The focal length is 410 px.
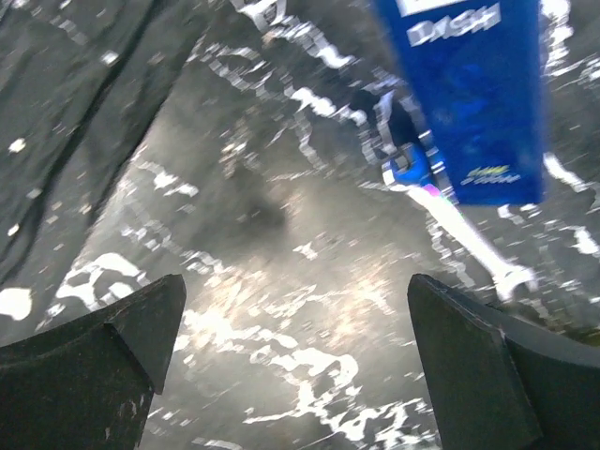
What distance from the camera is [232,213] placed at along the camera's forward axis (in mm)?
278

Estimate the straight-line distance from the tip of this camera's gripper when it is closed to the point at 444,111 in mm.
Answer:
113

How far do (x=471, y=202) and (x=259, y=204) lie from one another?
0.461 feet

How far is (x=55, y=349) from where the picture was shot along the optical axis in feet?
0.26

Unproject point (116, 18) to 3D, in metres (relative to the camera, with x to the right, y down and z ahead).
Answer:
(-0.114, -0.128, 0.251)

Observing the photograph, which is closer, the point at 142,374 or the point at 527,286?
the point at 142,374

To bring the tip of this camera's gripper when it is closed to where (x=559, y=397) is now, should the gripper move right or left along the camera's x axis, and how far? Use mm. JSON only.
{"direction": "right", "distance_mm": 43}

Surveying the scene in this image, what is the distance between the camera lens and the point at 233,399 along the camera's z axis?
29.6 centimetres

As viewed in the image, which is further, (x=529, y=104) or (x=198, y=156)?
(x=198, y=156)

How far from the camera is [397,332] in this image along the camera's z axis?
1.041ft

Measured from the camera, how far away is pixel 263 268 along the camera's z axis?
0.945 feet

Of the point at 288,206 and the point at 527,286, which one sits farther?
the point at 527,286

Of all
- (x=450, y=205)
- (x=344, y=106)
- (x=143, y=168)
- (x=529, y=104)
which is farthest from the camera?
(x=450, y=205)

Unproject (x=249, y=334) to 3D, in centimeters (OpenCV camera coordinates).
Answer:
(-3.6, 7.9, 29.2)

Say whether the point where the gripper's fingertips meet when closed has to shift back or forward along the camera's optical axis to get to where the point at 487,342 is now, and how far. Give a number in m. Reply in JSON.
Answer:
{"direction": "back", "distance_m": 0.062}

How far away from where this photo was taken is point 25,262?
0.857 ft

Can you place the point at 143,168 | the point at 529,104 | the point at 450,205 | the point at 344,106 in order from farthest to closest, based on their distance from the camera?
the point at 450,205 > the point at 344,106 > the point at 143,168 > the point at 529,104

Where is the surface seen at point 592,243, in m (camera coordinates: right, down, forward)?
(0.251, 0.016, 0.345)

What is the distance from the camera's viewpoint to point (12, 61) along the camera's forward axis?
24.0cm

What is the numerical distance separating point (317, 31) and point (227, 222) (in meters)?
0.14

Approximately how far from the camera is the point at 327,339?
0.31m

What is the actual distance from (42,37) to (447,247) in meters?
0.31

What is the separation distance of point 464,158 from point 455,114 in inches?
1.42

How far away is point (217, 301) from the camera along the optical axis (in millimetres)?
284

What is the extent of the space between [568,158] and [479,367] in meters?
0.31

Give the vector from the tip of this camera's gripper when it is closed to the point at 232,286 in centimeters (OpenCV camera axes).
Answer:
(-4.5, 2.3, 13.6)

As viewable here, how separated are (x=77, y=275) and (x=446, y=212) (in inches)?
10.45
